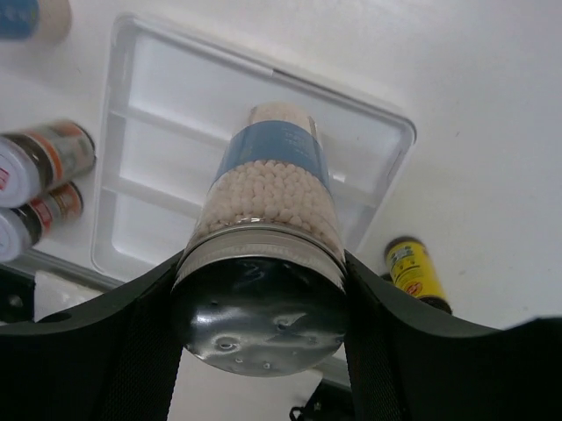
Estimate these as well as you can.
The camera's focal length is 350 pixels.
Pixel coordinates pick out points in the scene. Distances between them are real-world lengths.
<question>Estimate the distance that separates the spot at [287, 341] and the spot at [352, 131]. Tell me briefly.</question>
<answer>I get 25.5 cm.</answer>
<question>Find the held shaker. Give the pixel, then the depth in cm. If something is missing from the image, reply None.</question>
<answer>[268, 175], 13.7 cm</answer>
<question>Check the photo: how much farther is the spot at [462, 276] than the spot at [299, 220]? Tell me briefly.</question>
<answer>26.5 cm more distance.</answer>
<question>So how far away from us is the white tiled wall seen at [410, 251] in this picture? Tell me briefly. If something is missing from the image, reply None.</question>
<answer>None</answer>
